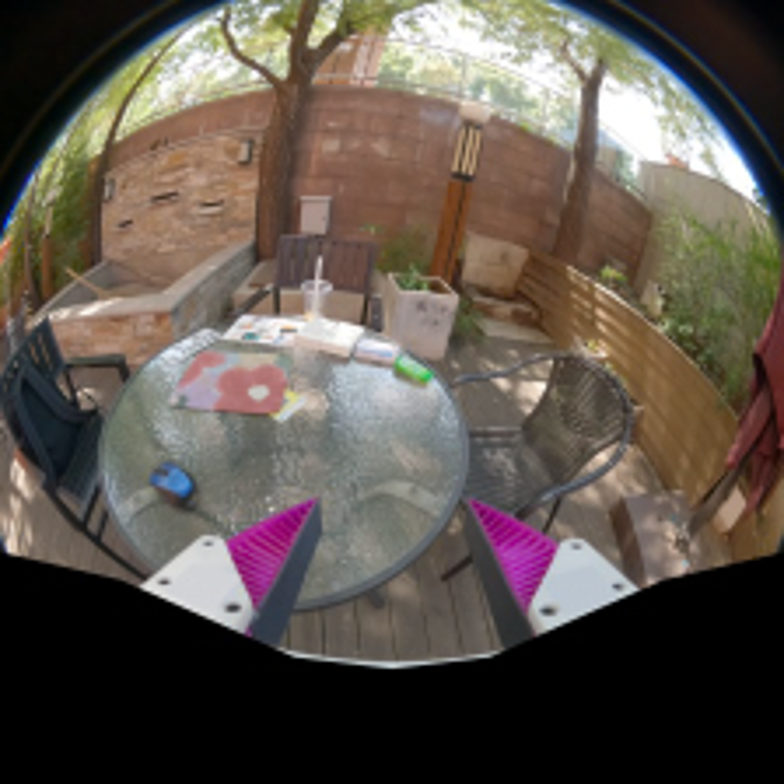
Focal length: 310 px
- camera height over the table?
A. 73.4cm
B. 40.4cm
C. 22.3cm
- B
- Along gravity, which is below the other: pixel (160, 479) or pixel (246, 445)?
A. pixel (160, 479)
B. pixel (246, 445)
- B
